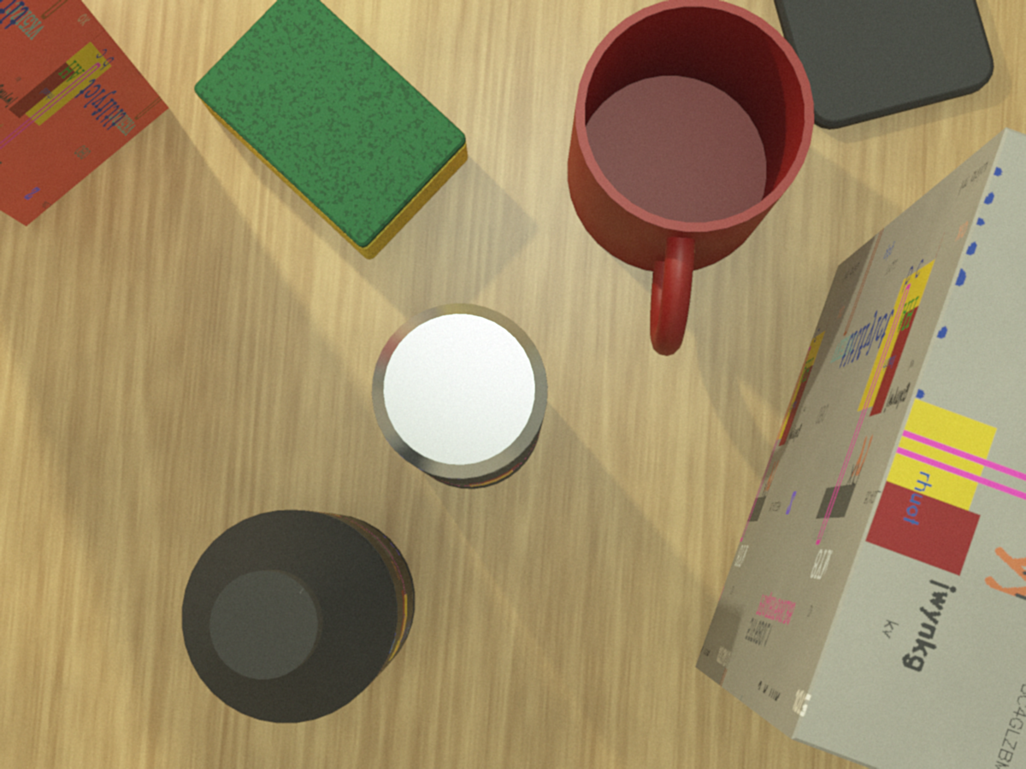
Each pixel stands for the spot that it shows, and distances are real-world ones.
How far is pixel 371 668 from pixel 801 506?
0.14m

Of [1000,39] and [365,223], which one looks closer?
[365,223]

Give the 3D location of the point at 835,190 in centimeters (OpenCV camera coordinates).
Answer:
(12.3, -7.4, 65.0)

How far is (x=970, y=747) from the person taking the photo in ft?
1.35

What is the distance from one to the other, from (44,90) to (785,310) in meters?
0.28

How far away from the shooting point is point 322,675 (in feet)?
1.65

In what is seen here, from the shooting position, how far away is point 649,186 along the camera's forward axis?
646 mm

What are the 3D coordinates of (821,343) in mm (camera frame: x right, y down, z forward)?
(111, -15, 615)

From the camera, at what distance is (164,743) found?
63.3 centimetres

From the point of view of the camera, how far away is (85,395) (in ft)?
2.11

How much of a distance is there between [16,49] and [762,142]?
0.910 ft

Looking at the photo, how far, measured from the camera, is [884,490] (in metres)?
0.42

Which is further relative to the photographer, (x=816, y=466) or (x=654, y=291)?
(x=654, y=291)

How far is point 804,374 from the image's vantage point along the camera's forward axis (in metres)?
0.63

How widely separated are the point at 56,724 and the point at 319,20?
27.8 centimetres

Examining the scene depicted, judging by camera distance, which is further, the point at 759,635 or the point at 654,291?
the point at 654,291

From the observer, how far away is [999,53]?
655 mm
